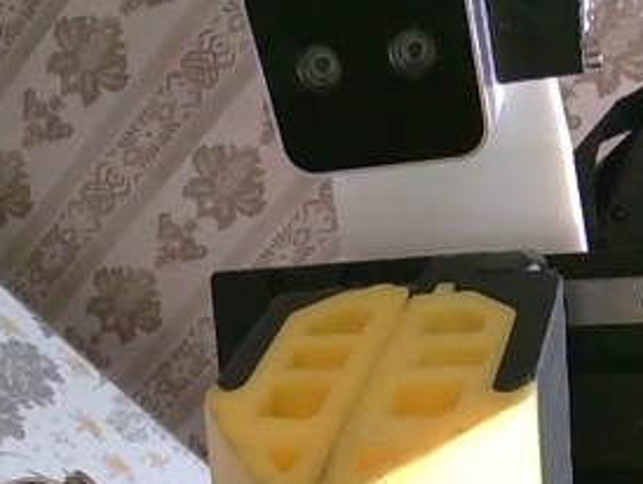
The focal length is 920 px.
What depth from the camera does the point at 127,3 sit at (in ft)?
2.338

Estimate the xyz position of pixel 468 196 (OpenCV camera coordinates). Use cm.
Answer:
(3.0, -0.9, 19.0)

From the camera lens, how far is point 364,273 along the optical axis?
0.594ft

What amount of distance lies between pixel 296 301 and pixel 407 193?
0.041 meters

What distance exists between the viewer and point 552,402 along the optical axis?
0.132 meters

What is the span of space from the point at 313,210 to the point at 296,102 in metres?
0.546

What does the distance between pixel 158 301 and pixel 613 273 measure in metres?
0.621

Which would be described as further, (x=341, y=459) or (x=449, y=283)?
(x=449, y=283)

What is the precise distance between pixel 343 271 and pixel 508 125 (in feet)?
0.141

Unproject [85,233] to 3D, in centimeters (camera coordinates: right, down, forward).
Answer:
(-19.4, -0.5, 76.2)

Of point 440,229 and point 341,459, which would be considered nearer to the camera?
point 341,459

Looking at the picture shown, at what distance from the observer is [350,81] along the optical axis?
0.174 meters

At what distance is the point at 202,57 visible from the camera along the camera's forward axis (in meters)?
0.712

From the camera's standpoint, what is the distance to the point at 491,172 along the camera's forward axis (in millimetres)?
187

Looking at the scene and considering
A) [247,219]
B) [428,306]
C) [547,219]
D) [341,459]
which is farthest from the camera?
[247,219]

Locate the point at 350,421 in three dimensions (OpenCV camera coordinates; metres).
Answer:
(0.004, 0.024, 0.123)

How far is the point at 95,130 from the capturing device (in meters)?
0.740

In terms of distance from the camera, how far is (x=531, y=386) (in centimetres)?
12.1

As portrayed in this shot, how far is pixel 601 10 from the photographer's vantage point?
0.659m

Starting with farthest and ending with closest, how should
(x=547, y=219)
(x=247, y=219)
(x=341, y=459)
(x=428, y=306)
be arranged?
(x=247, y=219) → (x=547, y=219) → (x=428, y=306) → (x=341, y=459)

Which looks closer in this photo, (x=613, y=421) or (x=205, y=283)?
(x=613, y=421)

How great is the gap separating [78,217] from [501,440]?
683 millimetres

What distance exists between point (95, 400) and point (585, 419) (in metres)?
0.548
